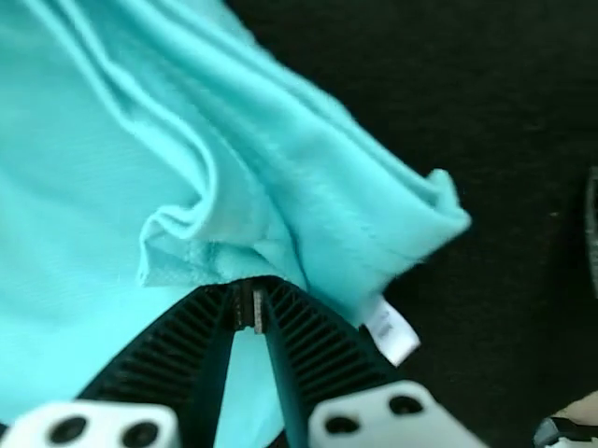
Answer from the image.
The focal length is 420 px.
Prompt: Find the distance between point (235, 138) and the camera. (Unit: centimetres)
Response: 11.8 cm or so.

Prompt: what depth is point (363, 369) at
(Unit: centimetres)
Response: About 9.0 cm.

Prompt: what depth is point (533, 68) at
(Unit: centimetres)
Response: Around 10.8 cm.

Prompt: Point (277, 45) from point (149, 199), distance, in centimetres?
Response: About 5.7 cm apart.

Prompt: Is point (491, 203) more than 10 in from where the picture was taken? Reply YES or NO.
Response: NO.

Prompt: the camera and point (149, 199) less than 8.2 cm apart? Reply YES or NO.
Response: NO.

